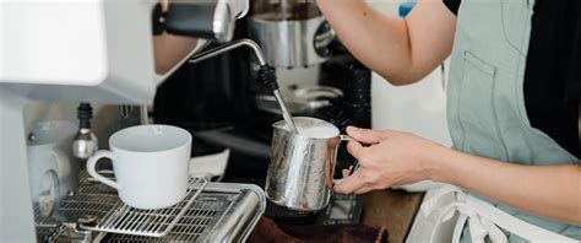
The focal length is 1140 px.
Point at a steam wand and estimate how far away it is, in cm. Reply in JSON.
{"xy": [264, 71], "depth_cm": 140.6}
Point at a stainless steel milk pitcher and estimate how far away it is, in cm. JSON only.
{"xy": [303, 163], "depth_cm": 135.6}
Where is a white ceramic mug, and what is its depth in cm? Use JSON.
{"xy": [147, 165], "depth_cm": 125.3}
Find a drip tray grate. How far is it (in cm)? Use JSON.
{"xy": [119, 211], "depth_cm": 131.4}
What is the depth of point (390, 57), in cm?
163.2
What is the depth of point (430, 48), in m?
1.635
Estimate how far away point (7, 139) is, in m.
1.206
